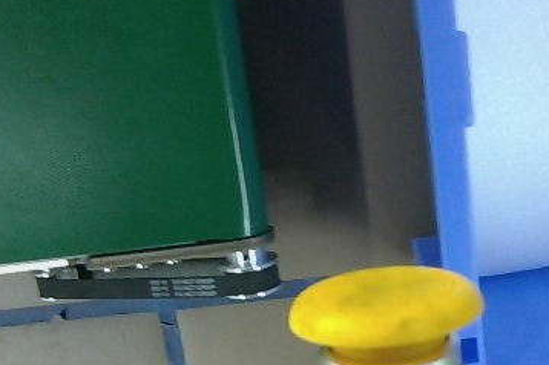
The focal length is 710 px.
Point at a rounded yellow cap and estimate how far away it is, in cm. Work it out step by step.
Location: (387, 318)
Opposite edges: (290, 318), (476, 318)
Size in pixels = 476 − 290 = 186 px
True size ≈ 3.9 cm
Distance from the camera = focal length × true size / size in pixels = 710 × 3.9 / 186 = 14.9 cm
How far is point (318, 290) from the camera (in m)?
0.157
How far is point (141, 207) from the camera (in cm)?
30.1
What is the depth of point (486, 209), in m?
0.364
